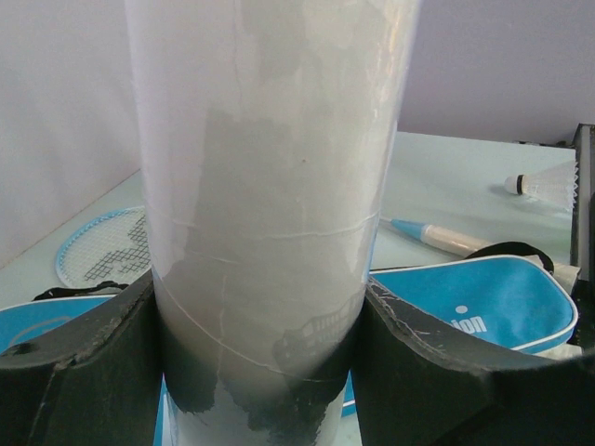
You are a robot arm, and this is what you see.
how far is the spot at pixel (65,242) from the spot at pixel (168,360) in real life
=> 0.589 meters
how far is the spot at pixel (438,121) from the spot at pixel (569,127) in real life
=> 0.210 meters
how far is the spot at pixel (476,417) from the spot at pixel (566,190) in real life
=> 0.616 meters
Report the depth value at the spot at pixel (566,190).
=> 0.569 meters
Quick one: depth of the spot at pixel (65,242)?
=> 0.599 meters
